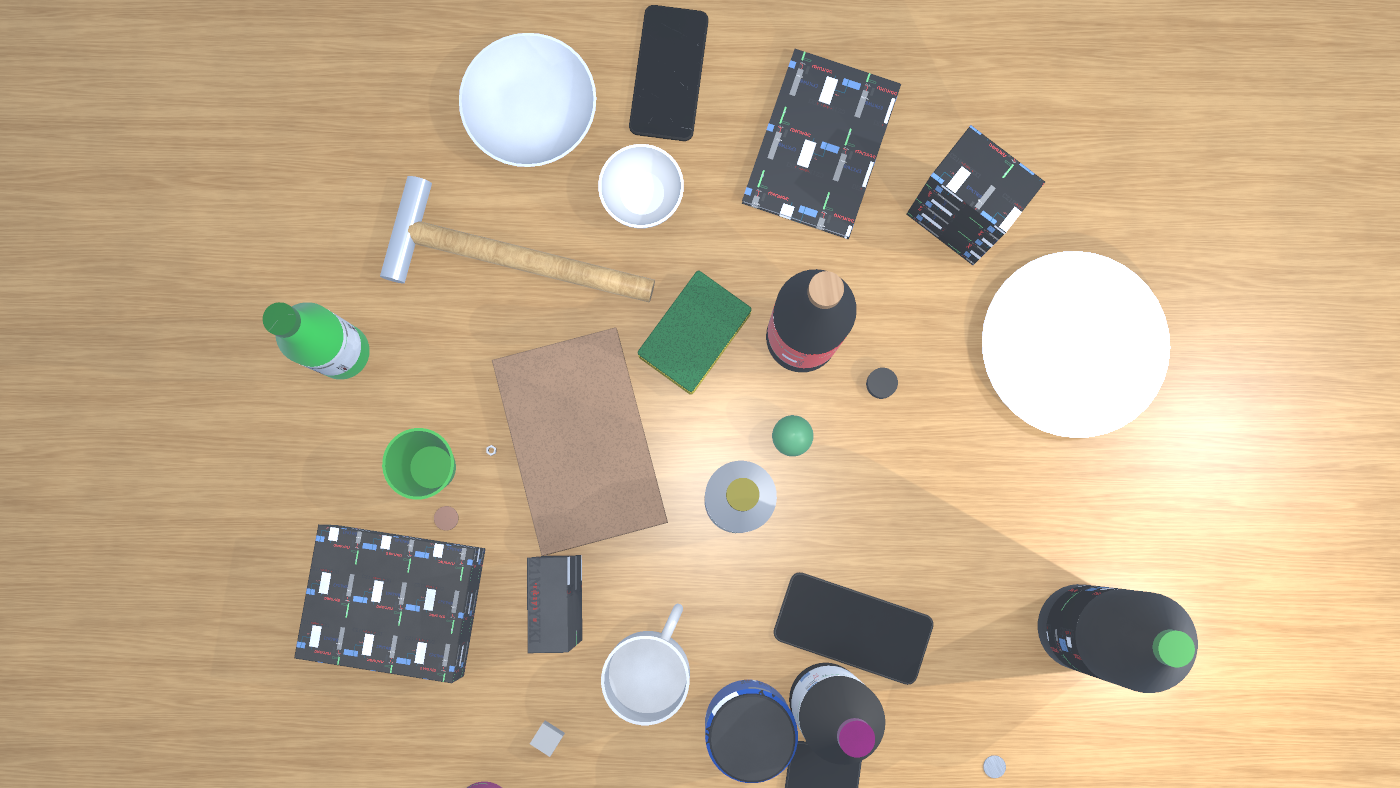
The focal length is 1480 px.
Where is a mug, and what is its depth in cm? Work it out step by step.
Position in the image: (647, 675)
Edges: (602, 671), (687, 661)
Apparent span = sqrt((687 - 602)^2 + (671 - 661)^2) = 86 px
Actual span: about 8.7 cm
Depth = focal length * actual span / apparent span = 1480 * 8.7 / 86 = 149.7 cm
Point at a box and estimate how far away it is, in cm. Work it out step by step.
Position in the image: (579, 441)
Edges: (553, 344), (604, 539)
Apparent span = sqrt((604 - 553)^2 + (539 - 344)^2) = 202 px
Actual span: about 20.8 cm
Depth = focal length * actual span / apparent span = 1480 * 20.8 / 202 = 152.4 cm
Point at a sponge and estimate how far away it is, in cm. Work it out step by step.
Position in the image: (694, 332)
Edges: (663, 375), (725, 289)
Apparent span = sqrt((725 - 663)^2 + (375 - 289)^2) = 106 px
Actual span: about 11.0 cm
Depth = focal length * actual span / apparent span = 1480 * 11.0 / 106 = 153.6 cm
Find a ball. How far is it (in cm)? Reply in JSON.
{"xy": [792, 435], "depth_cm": 150.5}
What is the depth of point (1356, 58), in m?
1.588
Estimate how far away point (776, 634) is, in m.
1.519
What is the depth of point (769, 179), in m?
1.560
